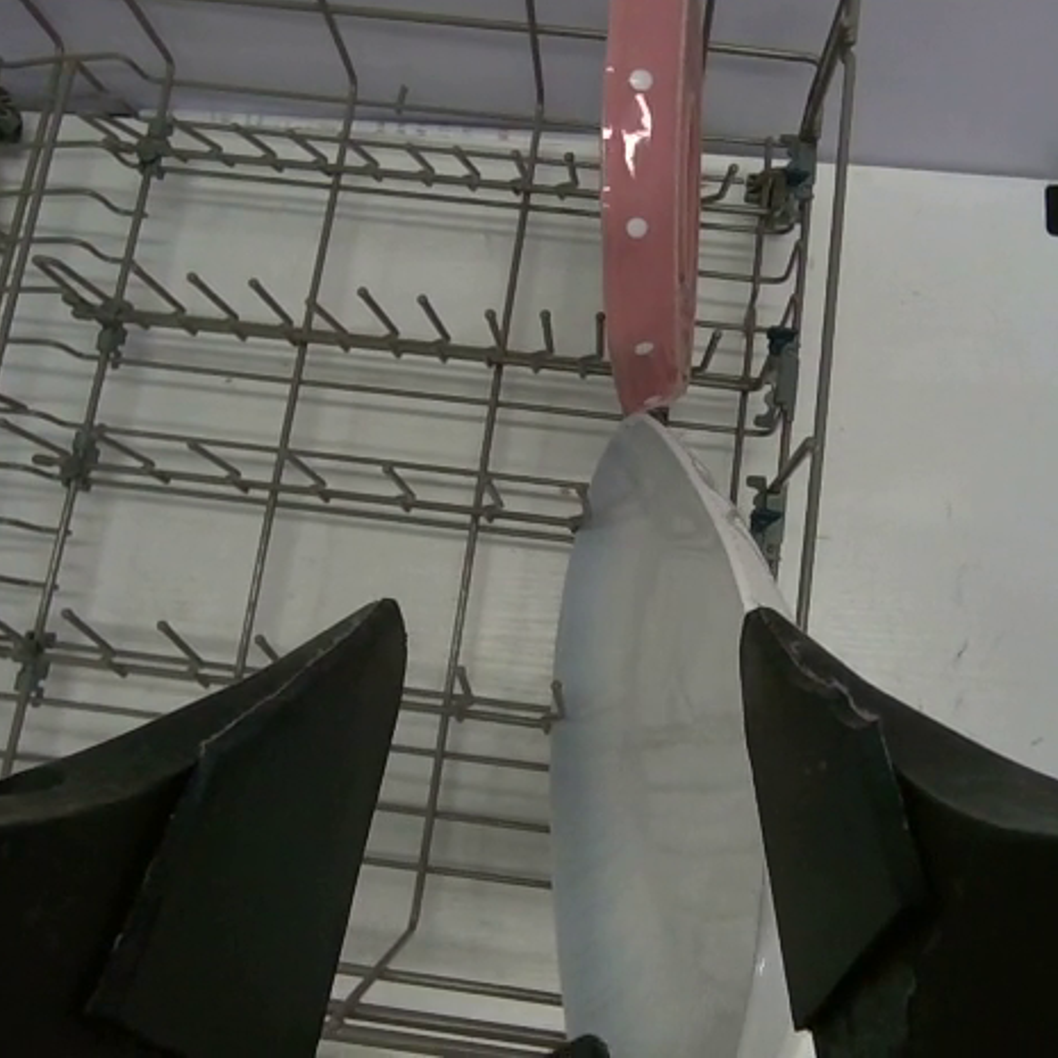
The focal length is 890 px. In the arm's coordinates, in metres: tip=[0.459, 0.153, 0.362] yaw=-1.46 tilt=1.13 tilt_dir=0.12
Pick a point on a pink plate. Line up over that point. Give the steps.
Pink plate: pixel (656, 28)
Going straight down, the gripper lands at: (616, 709)
Gap right in the picture ~ 0.018 m
Gap up in the picture ~ 0.216 m
Picture right, in the arm's axes = (cos(yaw), sin(yaw)) = (cos(-1.46), sin(-1.46)) = (0.111, -0.994)
Picture up, in the arm's axes = (-sin(yaw), cos(yaw)) = (0.994, 0.111)
Move = gap right * picture right + gap up * picture up = 0.018 * (0.111, -0.994) + 0.216 * (0.994, 0.111) = (0.217, 0.006) m
New position = tip + move = (0.459, 0.153) + (0.217, 0.006) = (0.676, 0.159) m
Distance to move = sqrt(0.217**2 + 0.006**2) = 0.217 m
Lined up before the move (within 0.02 m)? 0.217 >= 0.02, so no
